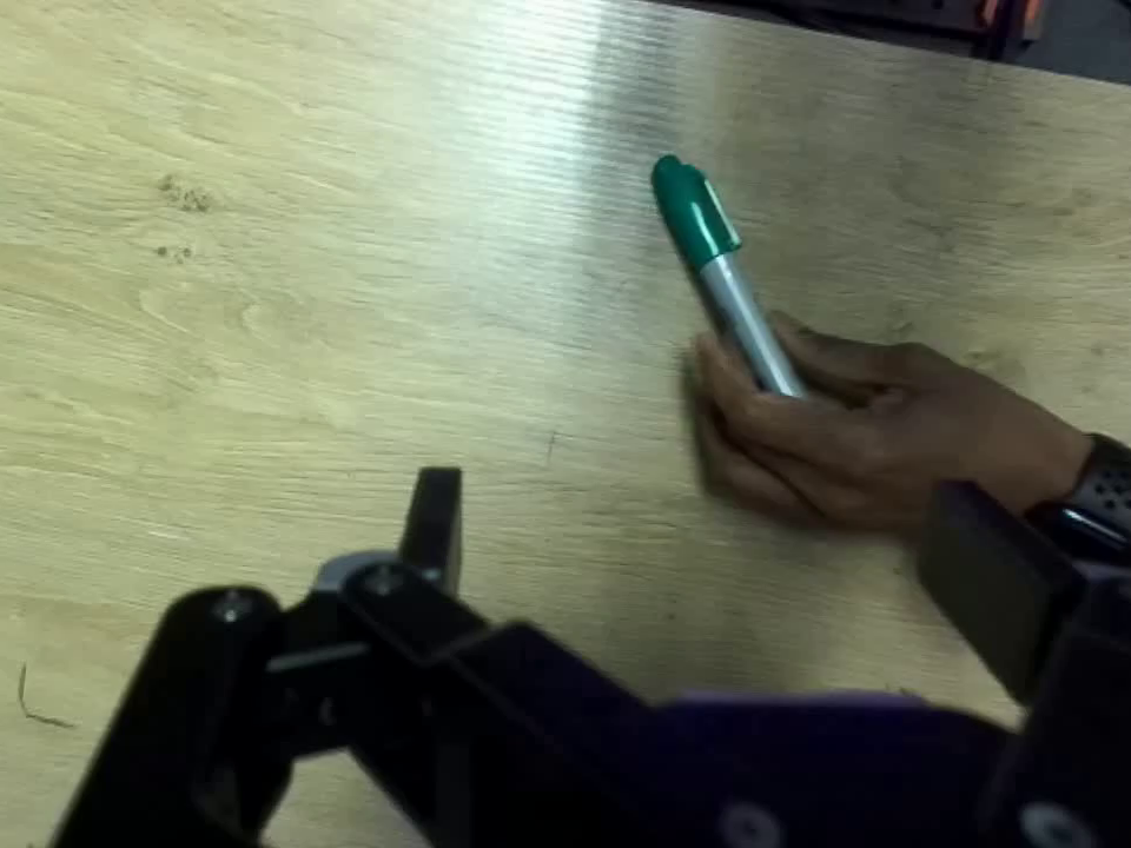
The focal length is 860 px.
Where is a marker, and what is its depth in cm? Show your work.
Location: (702, 231)
Edge pixels: (663, 156), (788, 395)
Size in pixels = sqrt((788 - 663)**2 + (395 - 156)**2) = 270 px
Real size ~ 12.0 cm
Depth = focal length * real size / size in pixels = 860 * 12.0 / 270 = 38.2 cm
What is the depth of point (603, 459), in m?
0.411
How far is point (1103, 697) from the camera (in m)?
0.090
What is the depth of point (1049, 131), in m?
0.377
